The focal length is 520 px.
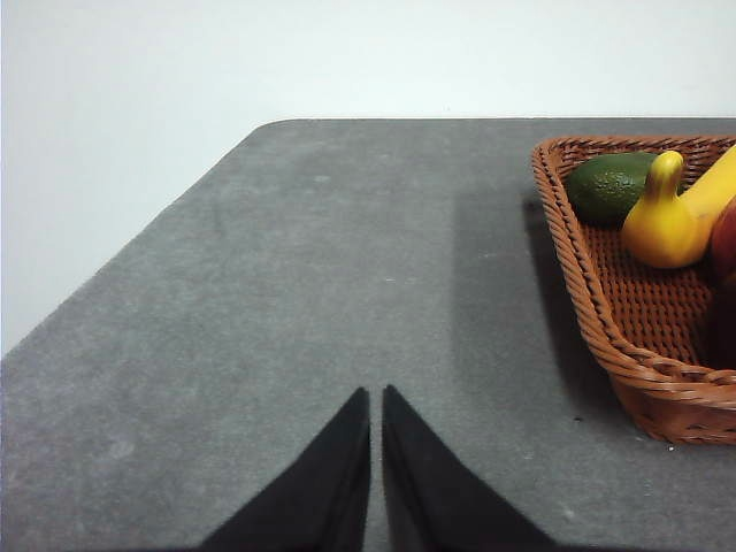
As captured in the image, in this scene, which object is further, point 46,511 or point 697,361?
point 697,361

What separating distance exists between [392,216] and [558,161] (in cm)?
14.5

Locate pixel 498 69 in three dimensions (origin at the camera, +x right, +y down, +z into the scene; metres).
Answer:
(0.157, -0.267, 0.675)

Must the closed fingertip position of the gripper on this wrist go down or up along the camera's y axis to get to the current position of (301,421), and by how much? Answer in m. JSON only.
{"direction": "down", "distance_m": 0.046}

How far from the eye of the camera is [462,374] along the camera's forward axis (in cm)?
29.6

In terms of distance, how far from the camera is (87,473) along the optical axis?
250mm

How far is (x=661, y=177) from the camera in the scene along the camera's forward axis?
0.281 meters

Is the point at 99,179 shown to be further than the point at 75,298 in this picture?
Yes

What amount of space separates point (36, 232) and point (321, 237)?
638 millimetres

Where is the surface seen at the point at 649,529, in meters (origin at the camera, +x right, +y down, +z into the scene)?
(0.112, 0.104, 0.216)

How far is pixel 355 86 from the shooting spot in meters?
0.702

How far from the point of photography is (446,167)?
1.857 feet

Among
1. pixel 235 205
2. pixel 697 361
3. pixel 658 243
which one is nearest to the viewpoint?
pixel 697 361

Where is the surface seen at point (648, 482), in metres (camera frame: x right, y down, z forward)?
(0.121, 0.092, 0.234)

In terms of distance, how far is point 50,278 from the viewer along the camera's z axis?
34.41 inches

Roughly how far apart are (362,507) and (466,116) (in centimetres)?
67.1

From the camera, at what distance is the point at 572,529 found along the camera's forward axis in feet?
0.714

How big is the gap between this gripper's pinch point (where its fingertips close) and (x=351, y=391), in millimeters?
169

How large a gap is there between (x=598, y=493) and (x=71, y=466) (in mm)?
246

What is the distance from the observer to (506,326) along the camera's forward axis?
13.05 inches

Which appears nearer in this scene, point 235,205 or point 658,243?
point 658,243

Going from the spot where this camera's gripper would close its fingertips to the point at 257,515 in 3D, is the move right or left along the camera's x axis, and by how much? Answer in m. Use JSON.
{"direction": "left", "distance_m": 0.018}

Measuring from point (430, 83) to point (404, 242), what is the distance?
351 mm

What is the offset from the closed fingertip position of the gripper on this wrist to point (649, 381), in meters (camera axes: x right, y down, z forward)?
(0.106, 0.012, 0.083)

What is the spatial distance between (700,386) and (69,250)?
90.7cm

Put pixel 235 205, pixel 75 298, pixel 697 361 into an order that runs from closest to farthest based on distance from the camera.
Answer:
pixel 697 361 → pixel 75 298 → pixel 235 205

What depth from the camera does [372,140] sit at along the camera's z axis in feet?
2.180
